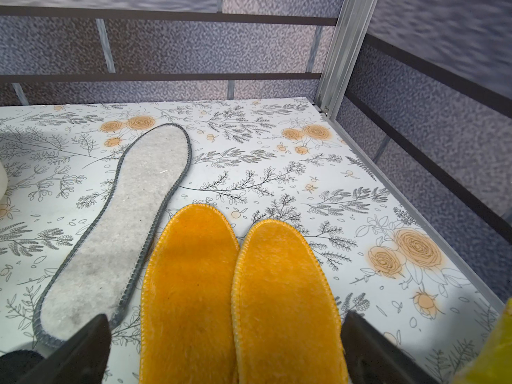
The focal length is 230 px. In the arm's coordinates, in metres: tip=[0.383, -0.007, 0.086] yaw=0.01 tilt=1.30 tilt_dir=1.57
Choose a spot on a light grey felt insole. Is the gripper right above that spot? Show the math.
Light grey felt insole: at (85, 293)
Going straight down, the gripper lands at: (220, 370)
Gap right in the picture ≈ -0.097 m
Gap up in the picture ≈ 0.041 m
Picture right, in the arm's axes = (cos(yaw), sin(yaw)) = (cos(0.01), sin(0.01)) = (1.000, 0.010)
Picture up, in the arm's axes = (-sin(yaw), cos(yaw)) = (-0.010, 1.000)
Move = gap right · picture right + gap up · picture up = -0.097 · (1.000, 0.010) + 0.041 · (-0.010, 1.000) = (-0.097, 0.040) m
New position = tip + move = (0.383, -0.007) + (-0.097, 0.040) = (0.286, 0.033) m
Length of the move = √((-0.097)² + 0.040²) = 0.105 m
Lined up (within 0.02 m)? 0.105 ≥ 0.02, so no
